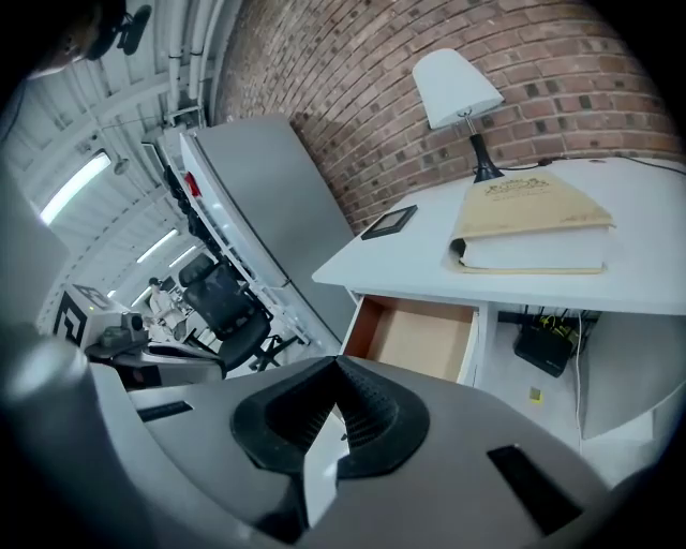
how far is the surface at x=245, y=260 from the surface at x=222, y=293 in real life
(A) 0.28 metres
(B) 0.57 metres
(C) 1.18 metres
(B)
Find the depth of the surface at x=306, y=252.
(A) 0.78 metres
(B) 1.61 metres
(A)
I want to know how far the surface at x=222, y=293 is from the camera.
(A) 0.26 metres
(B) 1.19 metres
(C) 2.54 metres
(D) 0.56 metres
(B)
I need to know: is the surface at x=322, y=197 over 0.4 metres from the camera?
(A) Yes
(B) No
(A)
